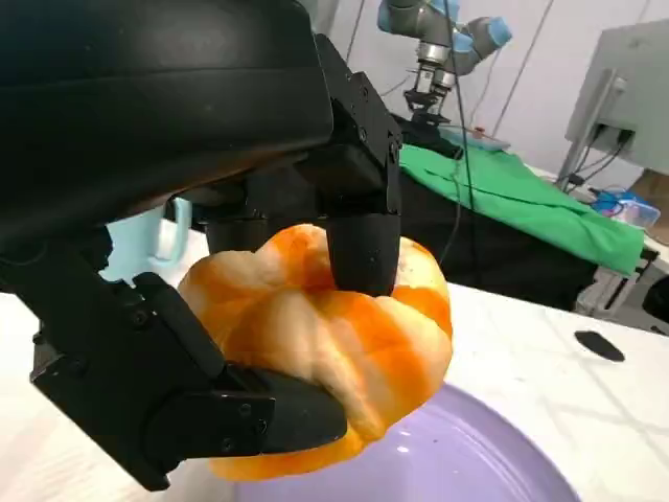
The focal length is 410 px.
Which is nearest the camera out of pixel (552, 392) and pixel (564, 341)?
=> pixel (552, 392)
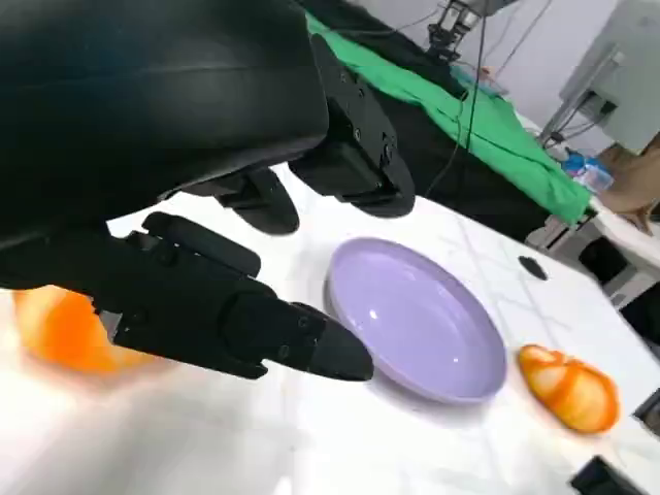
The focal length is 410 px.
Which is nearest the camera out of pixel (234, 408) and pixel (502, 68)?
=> pixel (234, 408)
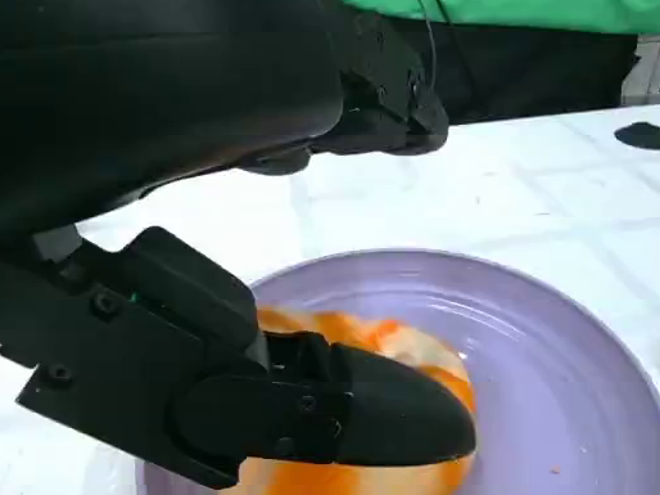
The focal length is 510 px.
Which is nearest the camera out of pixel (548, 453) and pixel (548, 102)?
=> pixel (548, 453)
